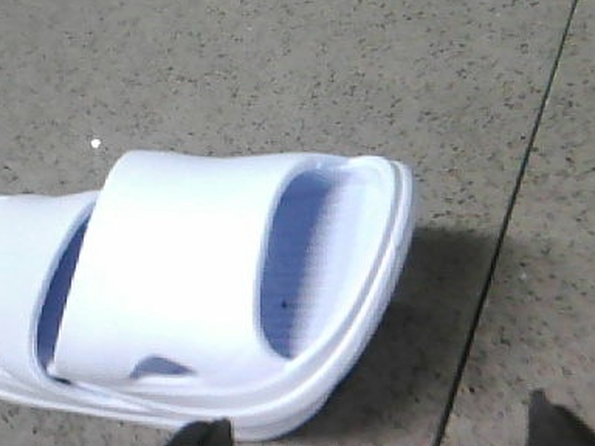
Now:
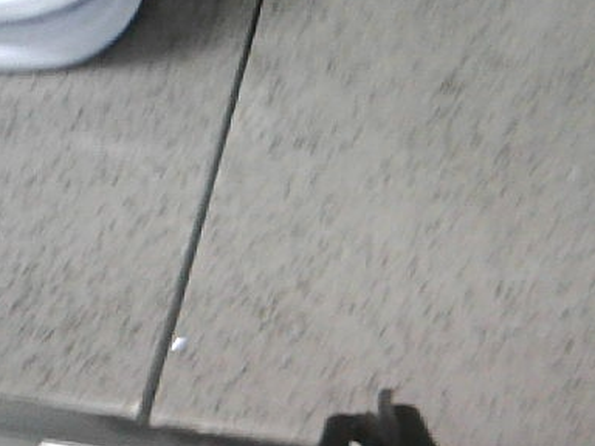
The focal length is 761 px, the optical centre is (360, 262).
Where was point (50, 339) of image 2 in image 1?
out of view
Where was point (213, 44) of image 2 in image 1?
[405, 424]
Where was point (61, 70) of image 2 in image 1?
[257, 442]
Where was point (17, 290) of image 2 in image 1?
out of view
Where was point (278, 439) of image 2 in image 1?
out of view
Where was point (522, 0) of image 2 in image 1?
out of view
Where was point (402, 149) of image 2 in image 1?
out of view
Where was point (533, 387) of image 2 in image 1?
out of view
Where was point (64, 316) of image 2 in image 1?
out of view
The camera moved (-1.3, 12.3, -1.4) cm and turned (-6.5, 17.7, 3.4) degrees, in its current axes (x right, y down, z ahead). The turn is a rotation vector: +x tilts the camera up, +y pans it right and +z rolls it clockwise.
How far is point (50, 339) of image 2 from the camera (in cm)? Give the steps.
Match in image 1: out of view, so can't triangulate
Estimated depth ≈ 26.6 cm
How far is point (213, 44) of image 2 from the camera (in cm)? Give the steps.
Match in image 1: (405, 424)
Lens distortion: small
Corrected for the turn = (405, 424) rotated by (6.5, -17.7, -3.4) degrees = (174, 342)
Disparity in y = 342 − 44 = 298 px
Pixels from centre = 342 − 262 = 80 px
Depth = (focal length × move down − pixels from centre × move ahead) ÷ disparity = (761 × 12.3 − 80 × (-1.4)) ÷ 298 = (9360.3 − (-112)) ÷ 298 = 9472.3 ÷ 298 = 31.8 cm
